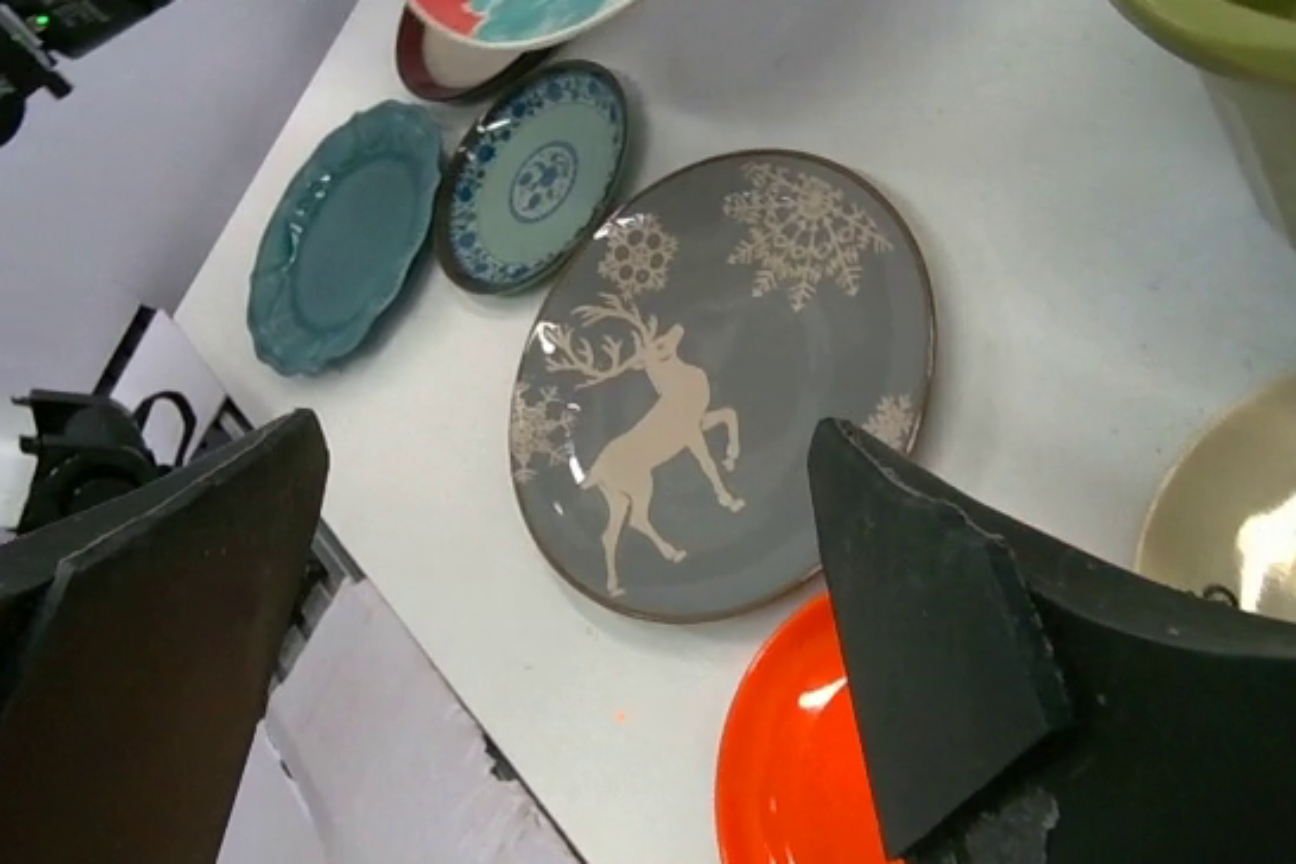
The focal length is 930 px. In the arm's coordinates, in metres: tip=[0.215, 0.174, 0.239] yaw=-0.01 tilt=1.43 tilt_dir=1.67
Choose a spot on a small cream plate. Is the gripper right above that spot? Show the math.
Small cream plate: at (1256, 518)
Spot straight below the gripper: (1012, 645)
Gap right in the image ≈ 0.078 m
Gap up in the image ≈ 0.026 m
Image right, in the arm's axes = (cos(yaw), sin(yaw)) = (cos(-0.01), sin(-0.01)) = (1.000, -0.010)
Image up, in the arm's axes = (-sin(yaw), cos(yaw)) = (0.010, 1.000)
Move = gap right × image right + gap up × image up = 0.078 × (1.000, -0.010) + 0.026 × (0.010, 1.000) = (0.078, 0.025) m
Target = tip + move = (0.215, 0.174) + (0.078, 0.025) = (0.293, 0.199) m
Distance to move = √(0.078² + 0.025²) = 0.082 m
Lined up (within 0.02 m)? 0.082 ≥ 0.02, so no
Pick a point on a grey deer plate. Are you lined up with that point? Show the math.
Grey deer plate: at (751, 302)
Spot straight below the gripper: (1012, 645)
Gap right in the image ≈ -0.079 m
Gap up in the image ≈ 0.152 m
Image right, in the arm's axes = (cos(yaw), sin(yaw)) = (cos(-0.01), sin(-0.01)) = (1.000, -0.010)
Image up, in the arm's axes = (-sin(yaw), cos(yaw)) = (0.010, 1.000)
Move = gap right × image right + gap up × image up = -0.079 × (1.000, -0.010) + 0.152 × (0.010, 1.000) = (-0.077, 0.153) m
Target = tip + move = (0.215, 0.174) + (-0.077, 0.153) = (0.138, 0.327) m
Distance to move = √((-0.077)² + 0.153²) = 0.171 m
Lined up (within 0.02 m)? 0.171 ≥ 0.02, so no
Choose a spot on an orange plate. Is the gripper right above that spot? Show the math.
Orange plate: at (798, 820)
Spot straight below the gripper: (1012, 645)
Gap right in the image ≈ -0.079 m
Gap up in the image ≈ -0.051 m
Image right, in the arm's axes = (cos(yaw), sin(yaw)) = (cos(-0.01), sin(-0.01)) = (1.000, -0.010)
Image up, in the arm's axes = (-sin(yaw), cos(yaw)) = (0.010, 1.000)
Move = gap right × image right + gap up × image up = -0.079 × (1.000, -0.010) + (-0.051) × (0.010, 1.000) = (-0.080, -0.050) m
Target = tip + move = (0.215, 0.174) + (-0.080, -0.050) = (0.135, 0.124) m
Distance to move = √((-0.080)² + (-0.050)²) = 0.094 m
Lined up (within 0.02 m)? 0.094 ≥ 0.02, so no
